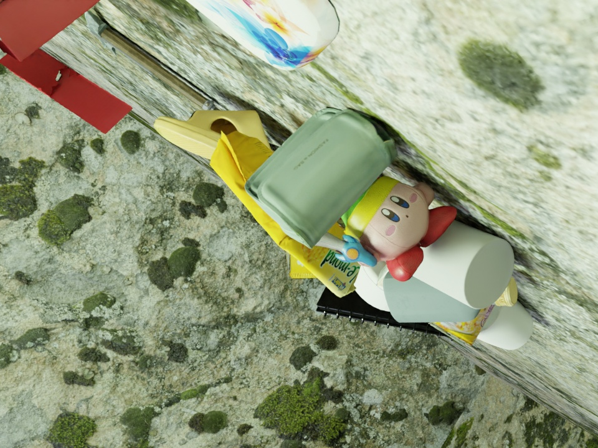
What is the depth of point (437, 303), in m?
0.684
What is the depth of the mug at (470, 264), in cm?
63.8
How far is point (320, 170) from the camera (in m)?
0.502
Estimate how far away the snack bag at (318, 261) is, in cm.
71.4
